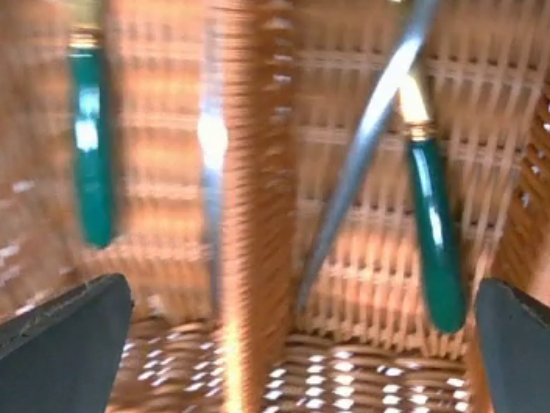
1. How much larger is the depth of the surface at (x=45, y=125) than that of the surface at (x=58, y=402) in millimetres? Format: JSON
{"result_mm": 111}
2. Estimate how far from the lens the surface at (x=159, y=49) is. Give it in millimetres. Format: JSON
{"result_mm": 204}
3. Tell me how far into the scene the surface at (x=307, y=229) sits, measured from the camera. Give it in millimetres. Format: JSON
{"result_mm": 230}
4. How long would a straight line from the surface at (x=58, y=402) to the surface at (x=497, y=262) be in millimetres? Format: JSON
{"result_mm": 151}
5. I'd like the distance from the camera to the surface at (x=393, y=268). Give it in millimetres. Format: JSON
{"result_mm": 232}
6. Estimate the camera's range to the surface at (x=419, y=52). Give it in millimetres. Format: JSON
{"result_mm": 183}
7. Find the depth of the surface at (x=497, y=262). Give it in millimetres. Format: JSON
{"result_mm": 208}
